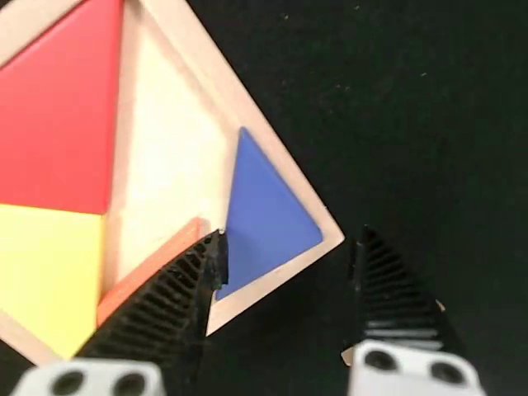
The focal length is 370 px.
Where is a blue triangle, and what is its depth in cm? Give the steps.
Location: (270, 228)
Edge pixels: (228, 213), (317, 225)
Size in the image = sqrt((317 - 228)^2 + (225 - 213)^2) = 90 px
True size ≈ 3.6 cm
Distance = focal length * true size / size in the image = 370 * 3.6 / 90 = 14.8 cm
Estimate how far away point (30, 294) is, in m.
0.137
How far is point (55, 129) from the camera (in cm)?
11.8
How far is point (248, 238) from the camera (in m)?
0.144
